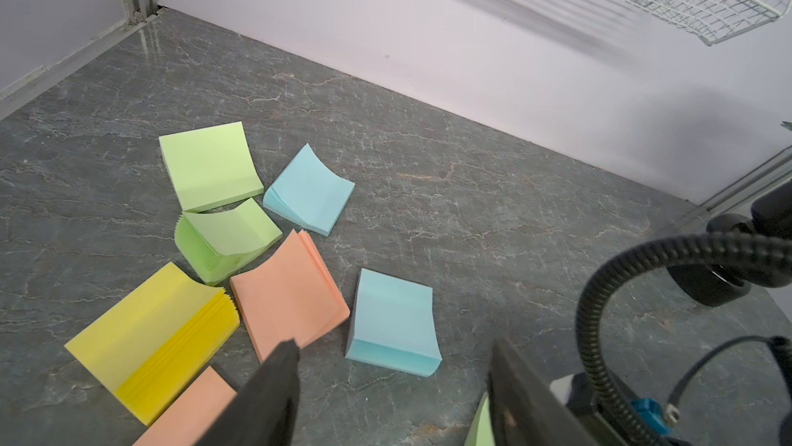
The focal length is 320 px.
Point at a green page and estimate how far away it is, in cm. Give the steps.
Location: (208, 158)
Edge pixels: (199, 129), (224, 204)
Size in pixels = √((224 - 199)² + (204 - 129)²) = 79 px
Actual size ≈ 7.7 cm
Depth = focal length × actual size / size in pixels = 320 × 7.7 / 79 = 31.2 cm
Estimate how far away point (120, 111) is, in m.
0.359
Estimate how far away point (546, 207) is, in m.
0.503
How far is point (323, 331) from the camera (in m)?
0.271
